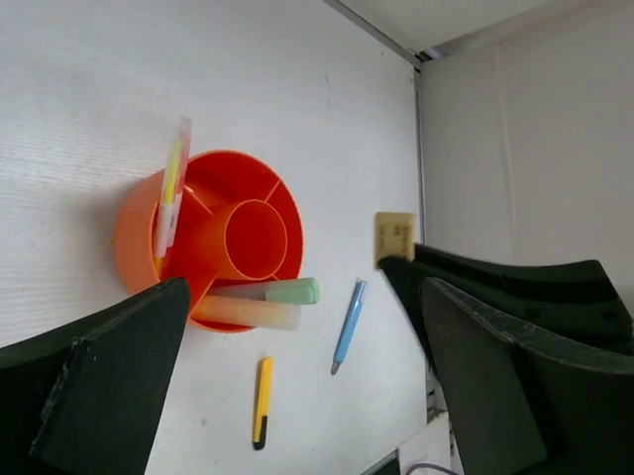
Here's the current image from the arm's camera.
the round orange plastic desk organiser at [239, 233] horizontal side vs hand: Left
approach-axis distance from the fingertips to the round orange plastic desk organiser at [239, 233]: 14 cm
